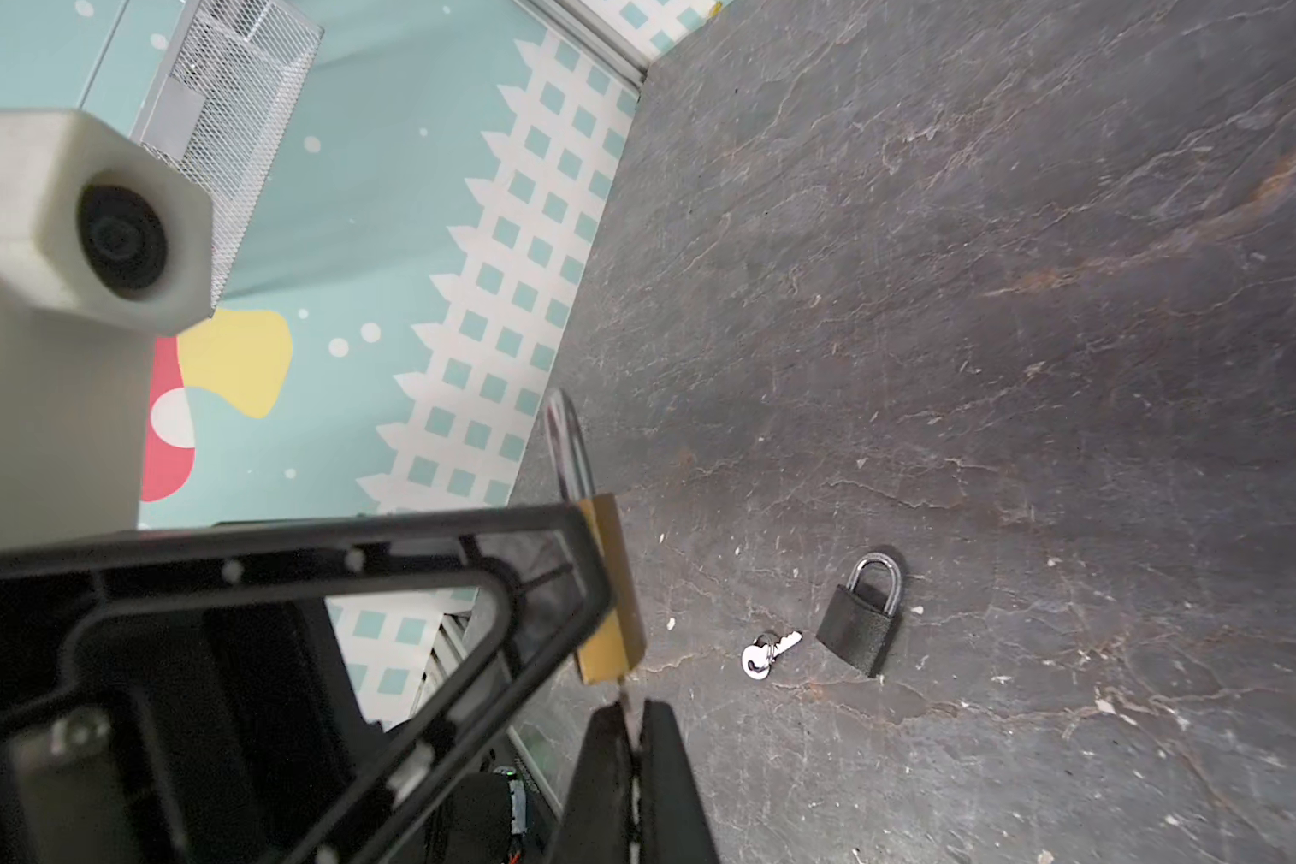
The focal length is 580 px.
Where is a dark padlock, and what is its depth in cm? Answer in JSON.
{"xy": [857, 627], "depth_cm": 27.1}
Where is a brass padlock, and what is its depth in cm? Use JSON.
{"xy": [618, 645], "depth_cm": 8.4}
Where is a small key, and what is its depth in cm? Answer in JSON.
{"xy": [760, 656], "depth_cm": 31.7}
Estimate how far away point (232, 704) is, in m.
0.09
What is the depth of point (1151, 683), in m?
0.19
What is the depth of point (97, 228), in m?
0.10
